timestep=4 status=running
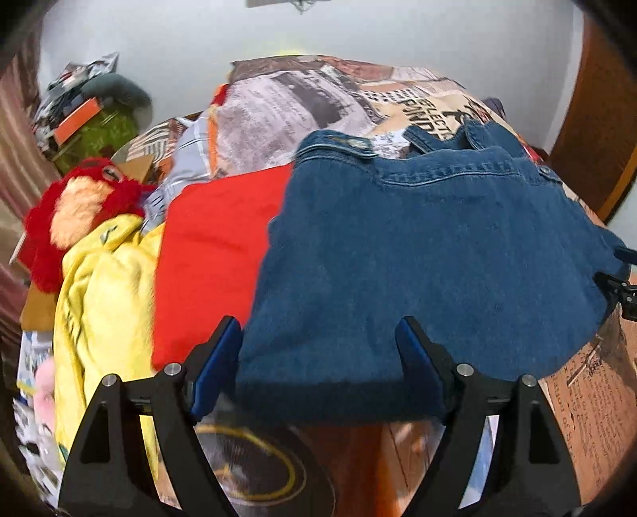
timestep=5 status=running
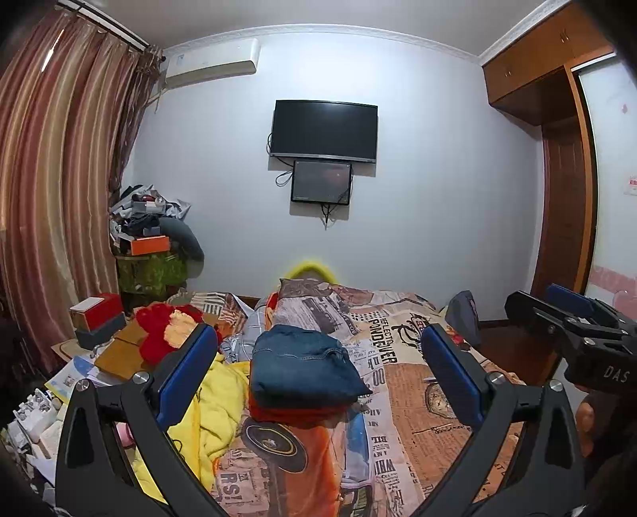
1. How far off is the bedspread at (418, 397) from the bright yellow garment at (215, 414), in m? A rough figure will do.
Approximately 0.45m.
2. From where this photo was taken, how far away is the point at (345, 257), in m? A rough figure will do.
Looks like 1.76m.
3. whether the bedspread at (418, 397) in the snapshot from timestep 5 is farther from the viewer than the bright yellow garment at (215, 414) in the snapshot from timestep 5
Yes.
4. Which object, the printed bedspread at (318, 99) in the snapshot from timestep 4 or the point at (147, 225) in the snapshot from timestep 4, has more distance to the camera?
The printed bedspread at (318, 99) in the snapshot from timestep 4, I'd say.
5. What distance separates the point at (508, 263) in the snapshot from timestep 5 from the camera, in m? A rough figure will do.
1.73m or so.
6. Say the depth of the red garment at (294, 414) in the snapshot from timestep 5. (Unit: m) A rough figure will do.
The camera is 0.43m from the red garment at (294, 414) in the snapshot from timestep 5.
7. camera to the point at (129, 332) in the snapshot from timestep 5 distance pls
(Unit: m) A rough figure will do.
Close to 0.65m.
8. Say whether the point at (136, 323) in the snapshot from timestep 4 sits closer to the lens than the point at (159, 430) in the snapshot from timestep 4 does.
No.
